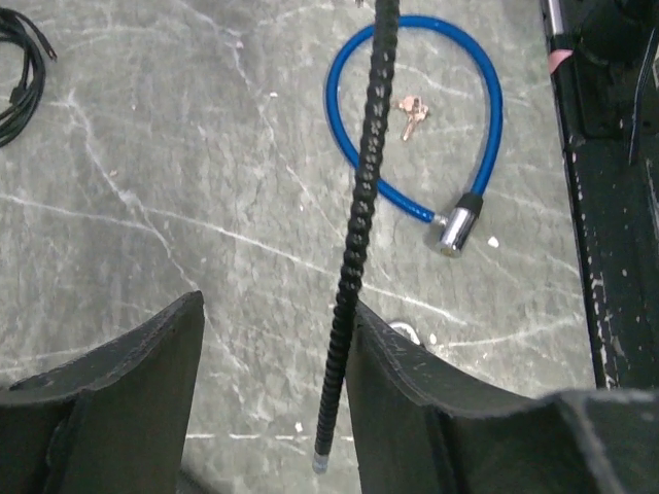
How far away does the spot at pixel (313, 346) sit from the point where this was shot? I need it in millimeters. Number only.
407
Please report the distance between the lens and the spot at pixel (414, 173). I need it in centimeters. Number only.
44.3
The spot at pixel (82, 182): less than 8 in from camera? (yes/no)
no
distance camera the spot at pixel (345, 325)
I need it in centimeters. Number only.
12.2
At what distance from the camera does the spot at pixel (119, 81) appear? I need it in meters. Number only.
0.474
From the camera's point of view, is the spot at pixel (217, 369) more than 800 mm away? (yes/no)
no
